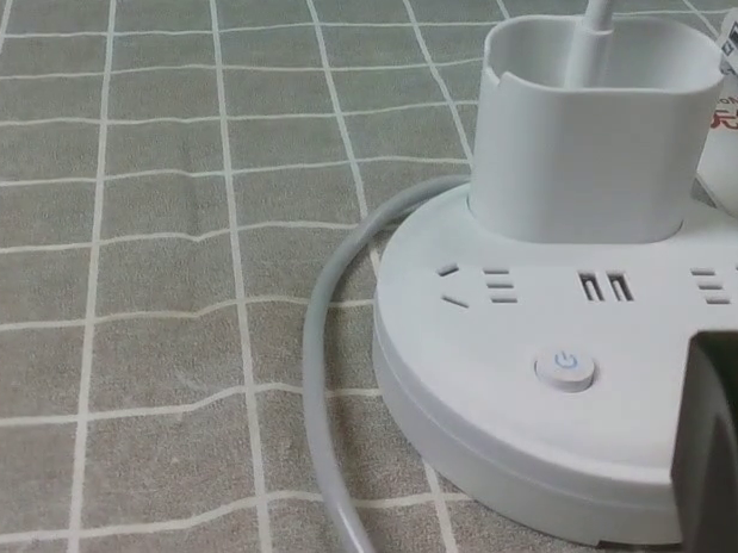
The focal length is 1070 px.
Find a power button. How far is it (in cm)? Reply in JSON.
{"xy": [562, 366], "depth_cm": 28.3}
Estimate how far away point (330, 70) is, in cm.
47.1
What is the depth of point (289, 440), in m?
0.293
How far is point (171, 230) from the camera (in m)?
0.371
